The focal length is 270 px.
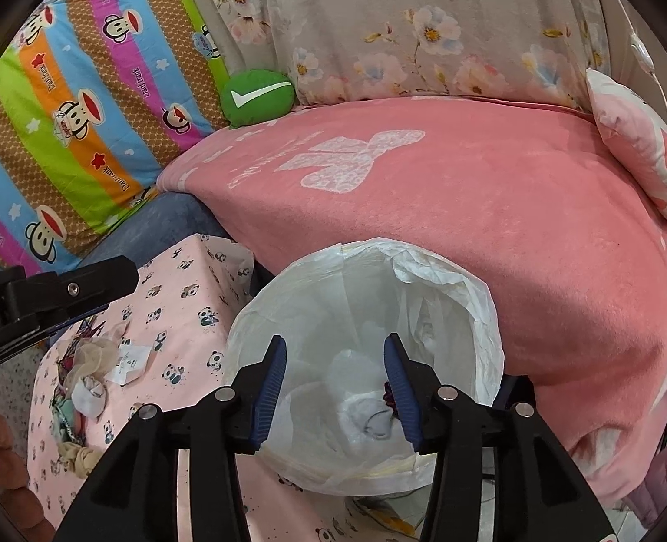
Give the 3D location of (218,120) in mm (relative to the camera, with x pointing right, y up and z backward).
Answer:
(-555, 730, -1066)

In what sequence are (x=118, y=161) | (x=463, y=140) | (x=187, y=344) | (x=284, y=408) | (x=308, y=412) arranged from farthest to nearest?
1. (x=118, y=161)
2. (x=463, y=140)
3. (x=308, y=412)
4. (x=187, y=344)
5. (x=284, y=408)

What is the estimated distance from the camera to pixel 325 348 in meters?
0.392

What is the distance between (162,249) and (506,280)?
84.6 centimetres

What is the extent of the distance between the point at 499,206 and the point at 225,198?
524 millimetres

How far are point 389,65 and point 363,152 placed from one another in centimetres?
56.4

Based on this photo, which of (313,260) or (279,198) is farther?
(279,198)

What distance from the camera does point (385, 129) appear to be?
0.537m

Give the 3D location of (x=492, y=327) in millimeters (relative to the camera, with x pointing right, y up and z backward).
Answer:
(129, -45, -189)

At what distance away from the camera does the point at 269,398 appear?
0.090 m

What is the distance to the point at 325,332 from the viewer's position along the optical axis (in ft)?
1.249

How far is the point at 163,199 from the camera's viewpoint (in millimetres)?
848

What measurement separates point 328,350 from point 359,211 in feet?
0.683

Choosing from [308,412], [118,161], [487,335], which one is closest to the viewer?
[487,335]

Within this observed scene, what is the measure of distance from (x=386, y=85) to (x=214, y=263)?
2.746 ft

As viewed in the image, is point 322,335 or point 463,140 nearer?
point 322,335

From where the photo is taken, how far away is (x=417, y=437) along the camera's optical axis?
0.221 ft

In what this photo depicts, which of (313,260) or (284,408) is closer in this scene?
(284,408)

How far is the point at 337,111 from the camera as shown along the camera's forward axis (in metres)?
0.806

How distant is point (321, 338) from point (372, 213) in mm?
191

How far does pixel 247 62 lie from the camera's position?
97.5 cm

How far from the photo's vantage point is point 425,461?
0.138 meters

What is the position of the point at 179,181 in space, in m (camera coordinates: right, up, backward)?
(-0.535, 0.314, -0.788)
